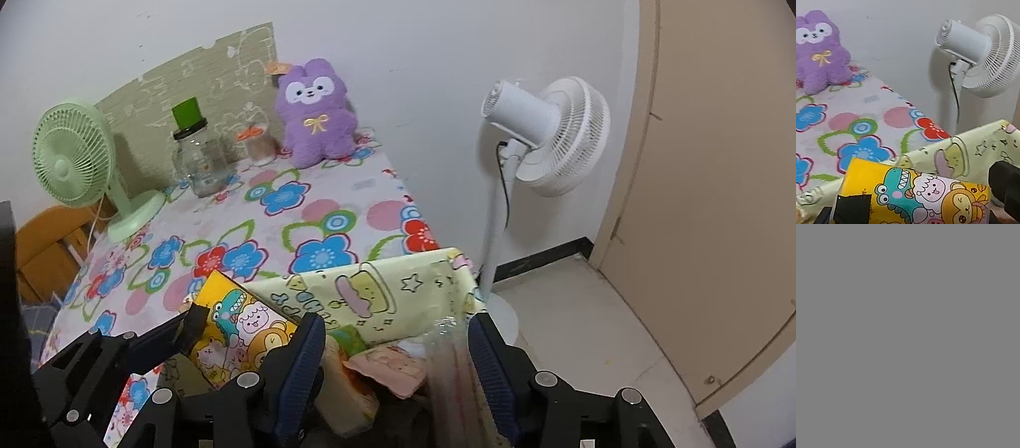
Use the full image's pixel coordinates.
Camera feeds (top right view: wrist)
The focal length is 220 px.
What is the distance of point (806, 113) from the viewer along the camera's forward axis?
0.405 meters

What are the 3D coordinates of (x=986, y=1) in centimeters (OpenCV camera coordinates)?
(31.3, -46.3, 80.0)

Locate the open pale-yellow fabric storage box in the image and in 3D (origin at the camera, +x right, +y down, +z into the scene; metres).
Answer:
(994, 148), at (0.081, 0.031, 0.194)

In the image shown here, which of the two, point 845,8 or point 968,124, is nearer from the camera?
point 845,8

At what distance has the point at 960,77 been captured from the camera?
70.0 centimetres

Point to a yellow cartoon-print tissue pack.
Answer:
(918, 220)

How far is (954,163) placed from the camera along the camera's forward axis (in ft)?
0.577

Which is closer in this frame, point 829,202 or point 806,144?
point 829,202

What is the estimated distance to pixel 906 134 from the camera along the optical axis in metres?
0.334

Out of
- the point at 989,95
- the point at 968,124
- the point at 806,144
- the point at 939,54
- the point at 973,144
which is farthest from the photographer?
the point at 968,124

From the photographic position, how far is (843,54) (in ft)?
1.635

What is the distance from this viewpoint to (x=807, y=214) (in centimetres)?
12.8

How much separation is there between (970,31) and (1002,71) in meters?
0.151

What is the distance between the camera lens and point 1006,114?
1269 millimetres

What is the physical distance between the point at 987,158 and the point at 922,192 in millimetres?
115

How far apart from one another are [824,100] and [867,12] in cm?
31.8

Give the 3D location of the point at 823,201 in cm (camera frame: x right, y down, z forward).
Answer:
(-5.7, 5.8, 13.4)

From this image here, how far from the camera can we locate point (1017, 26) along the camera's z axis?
606 mm

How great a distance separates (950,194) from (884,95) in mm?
352

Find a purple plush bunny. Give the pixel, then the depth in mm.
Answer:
[816,53], 459 mm
